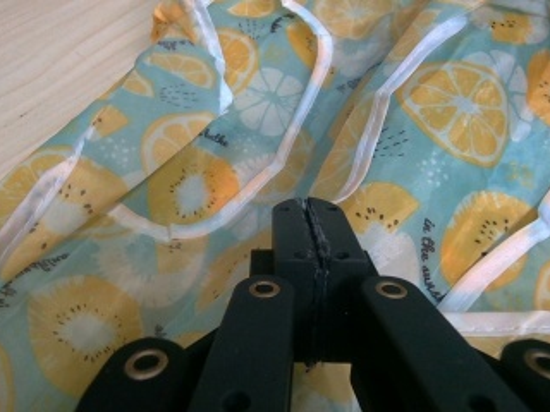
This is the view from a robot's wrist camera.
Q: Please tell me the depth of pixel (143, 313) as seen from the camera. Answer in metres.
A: 0.153 metres
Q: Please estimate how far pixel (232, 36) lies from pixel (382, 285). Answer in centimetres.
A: 18.6 centimetres
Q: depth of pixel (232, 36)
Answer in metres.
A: 0.214 metres
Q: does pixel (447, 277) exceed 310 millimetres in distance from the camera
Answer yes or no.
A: no
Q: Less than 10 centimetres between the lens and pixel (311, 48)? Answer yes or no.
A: no
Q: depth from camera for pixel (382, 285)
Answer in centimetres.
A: 7.4 centimetres
